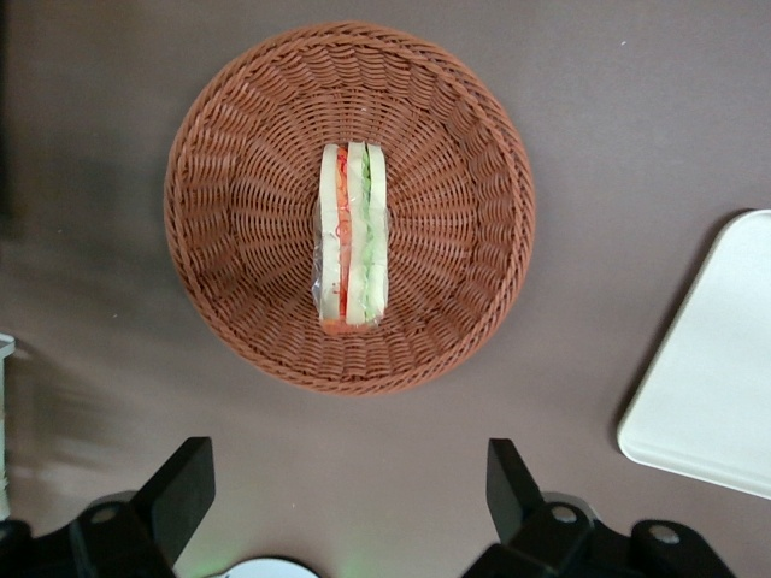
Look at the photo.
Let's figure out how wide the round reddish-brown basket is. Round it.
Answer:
29 cm
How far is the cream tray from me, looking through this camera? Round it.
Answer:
44 cm
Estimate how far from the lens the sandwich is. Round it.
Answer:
33 cm
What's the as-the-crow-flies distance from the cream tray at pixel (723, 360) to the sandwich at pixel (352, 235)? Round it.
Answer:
37 cm
